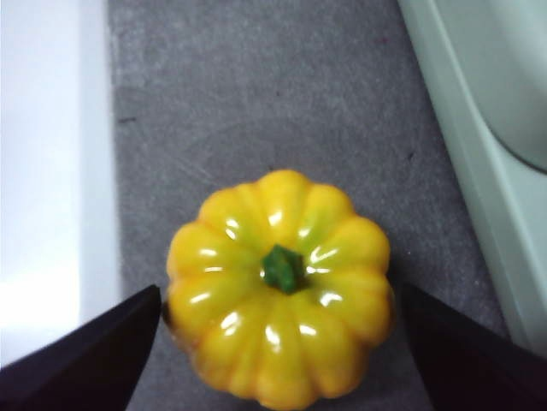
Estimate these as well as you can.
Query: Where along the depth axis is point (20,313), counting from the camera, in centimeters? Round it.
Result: Its depth is about 17 cm.
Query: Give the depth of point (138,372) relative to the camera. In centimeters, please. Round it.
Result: Maybe 11 cm.
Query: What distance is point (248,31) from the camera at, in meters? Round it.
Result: About 0.21 m from the camera.
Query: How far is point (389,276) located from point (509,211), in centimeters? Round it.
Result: Straight line: 6 cm.
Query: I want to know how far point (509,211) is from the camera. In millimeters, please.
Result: Around 120 mm.
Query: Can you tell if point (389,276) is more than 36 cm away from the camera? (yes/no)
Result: No
